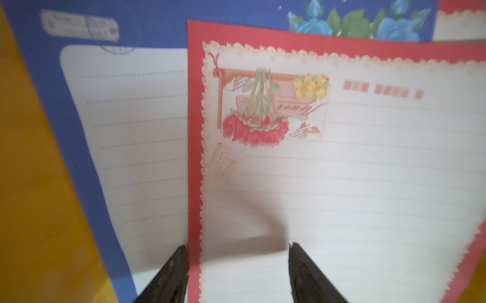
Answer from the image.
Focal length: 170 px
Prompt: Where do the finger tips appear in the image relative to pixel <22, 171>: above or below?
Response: The finger tips appear below pixel <22, 171> in the image.

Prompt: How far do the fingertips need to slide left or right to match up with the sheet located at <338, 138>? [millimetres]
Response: Looks like 50mm to the right.

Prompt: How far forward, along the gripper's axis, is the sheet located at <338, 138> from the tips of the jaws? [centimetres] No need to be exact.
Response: About 2cm.

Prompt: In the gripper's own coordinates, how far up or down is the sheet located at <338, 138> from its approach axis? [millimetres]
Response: Go 56mm up.

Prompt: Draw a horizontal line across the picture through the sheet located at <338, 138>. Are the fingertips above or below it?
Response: The fingertips appear below the sheet located at <338, 138> in the picture.

